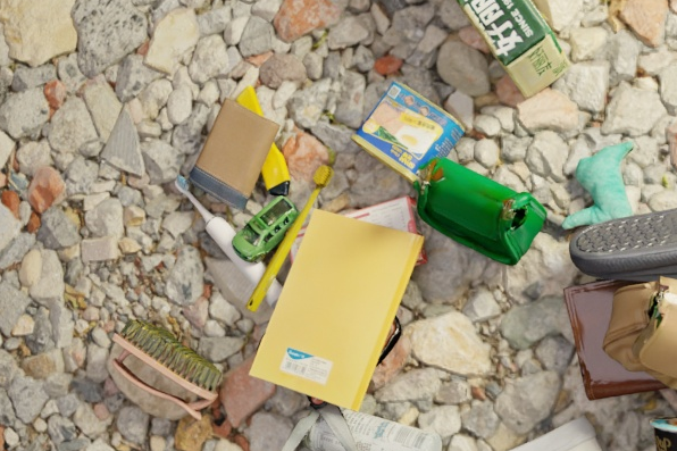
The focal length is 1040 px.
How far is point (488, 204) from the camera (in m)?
1.064
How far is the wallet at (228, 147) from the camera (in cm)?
125.3
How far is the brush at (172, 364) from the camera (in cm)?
125.0
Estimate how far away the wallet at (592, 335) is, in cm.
107.0
